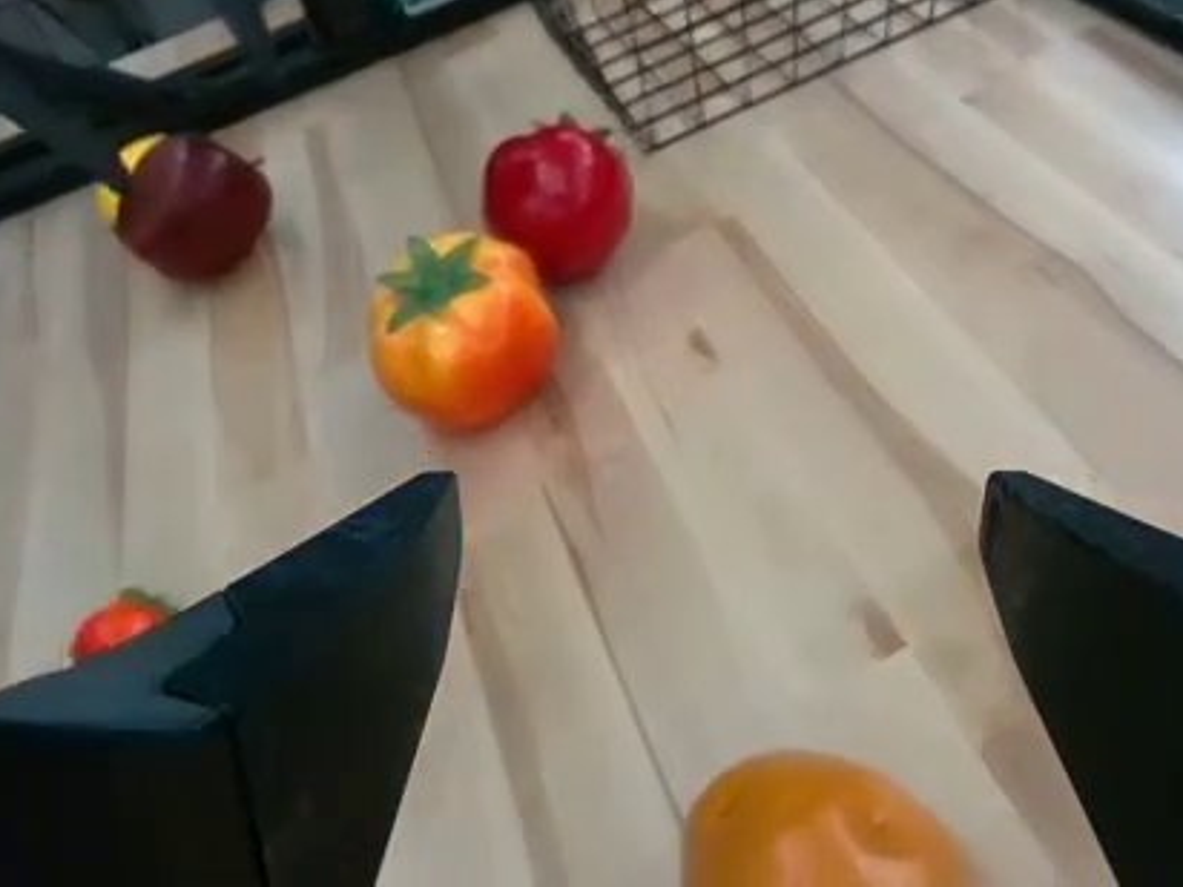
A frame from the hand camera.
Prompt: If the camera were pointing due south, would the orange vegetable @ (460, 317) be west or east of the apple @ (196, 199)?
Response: west

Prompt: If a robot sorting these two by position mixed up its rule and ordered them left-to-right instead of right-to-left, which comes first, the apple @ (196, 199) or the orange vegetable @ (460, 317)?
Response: the apple

